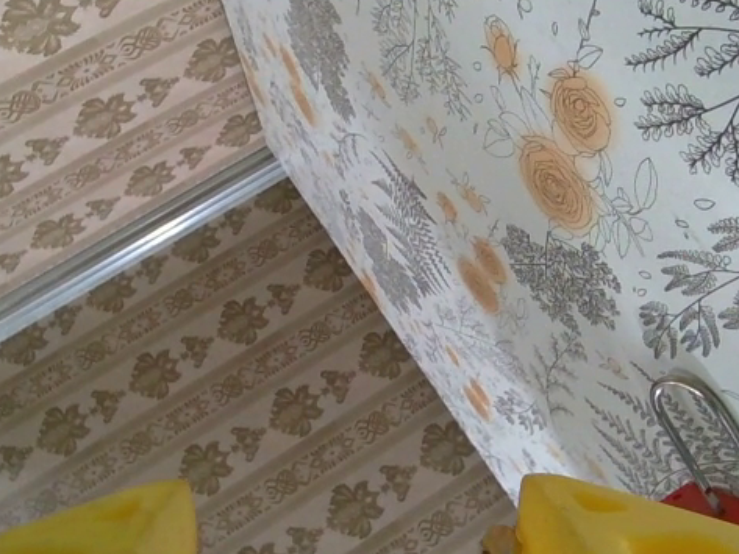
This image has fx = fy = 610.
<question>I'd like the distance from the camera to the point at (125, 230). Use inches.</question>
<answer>32.8 in</answer>
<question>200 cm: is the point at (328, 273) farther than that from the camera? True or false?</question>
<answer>False</answer>
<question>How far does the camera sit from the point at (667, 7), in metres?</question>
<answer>0.144 m</answer>
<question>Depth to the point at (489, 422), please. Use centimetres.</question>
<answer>55.2 cm</answer>
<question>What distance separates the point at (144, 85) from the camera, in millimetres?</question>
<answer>649 mm</answer>
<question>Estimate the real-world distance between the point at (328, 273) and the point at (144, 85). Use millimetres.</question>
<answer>338 mm</answer>
